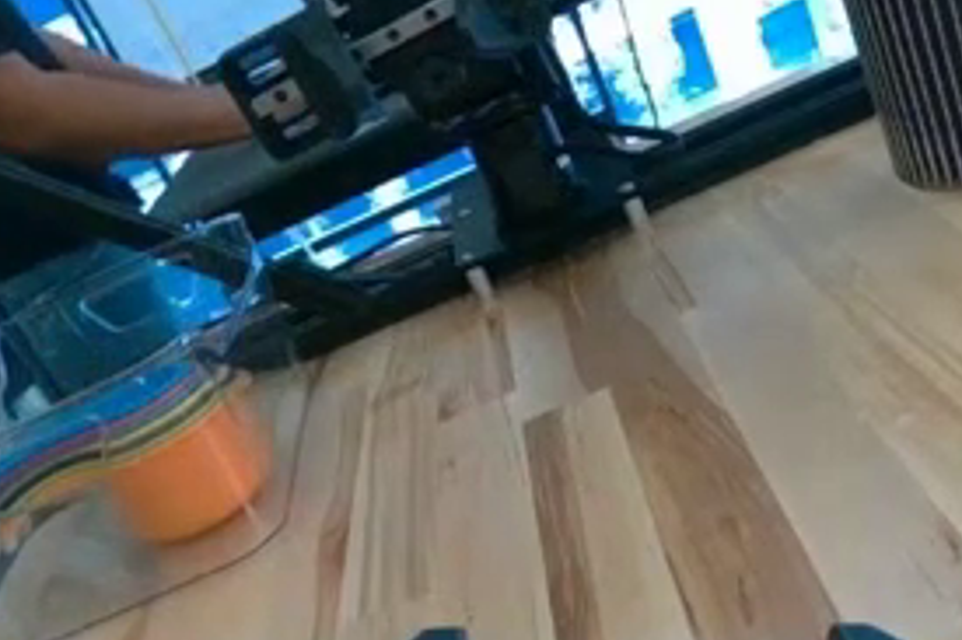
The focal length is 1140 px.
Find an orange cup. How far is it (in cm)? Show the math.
Position in the image: (194, 480)
Opposite edges: (131, 523), (265, 429)
Span in the image = √((265 − 131)² + (523 − 429)²) = 164 px
True span ≈ 8.0 cm
Distance = focal length × true span / span in the image = 1140 × 8.0 / 164 = 55.6 cm
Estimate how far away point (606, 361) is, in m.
0.56
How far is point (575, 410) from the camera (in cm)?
52.9
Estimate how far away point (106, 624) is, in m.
0.54
